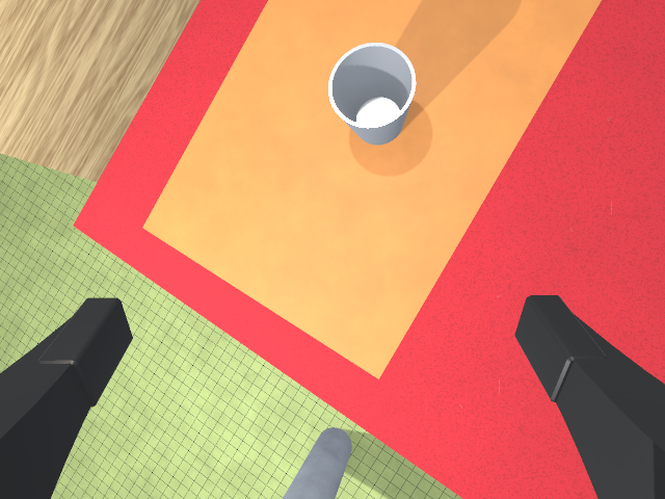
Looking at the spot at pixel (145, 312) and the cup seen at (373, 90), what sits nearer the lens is the cup seen at (373, 90).
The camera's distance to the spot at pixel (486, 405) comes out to 38.1 centimetres.
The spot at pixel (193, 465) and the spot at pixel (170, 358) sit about 29.3 centimetres from each other.
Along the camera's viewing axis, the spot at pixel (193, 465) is 112.8 centimetres out.
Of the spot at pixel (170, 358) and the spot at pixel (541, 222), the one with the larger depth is the spot at pixel (170, 358).
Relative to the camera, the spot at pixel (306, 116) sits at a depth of 43.2 centimetres.
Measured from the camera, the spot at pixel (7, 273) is 128.3 centimetres away.
